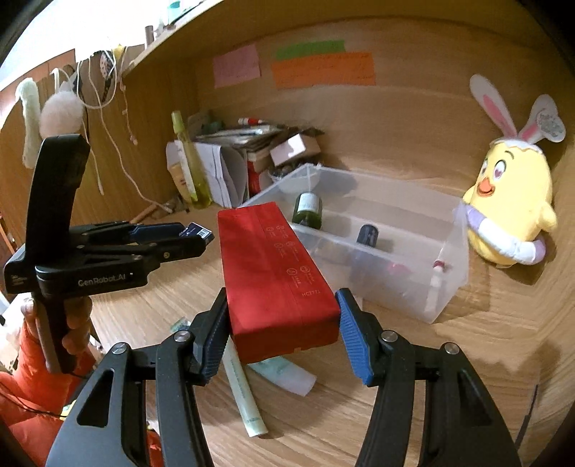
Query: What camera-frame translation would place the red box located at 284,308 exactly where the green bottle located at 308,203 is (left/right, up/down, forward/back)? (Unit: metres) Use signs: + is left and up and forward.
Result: -0.034, 0.083, 0.201
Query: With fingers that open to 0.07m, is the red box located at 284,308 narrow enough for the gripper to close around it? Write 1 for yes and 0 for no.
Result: 1
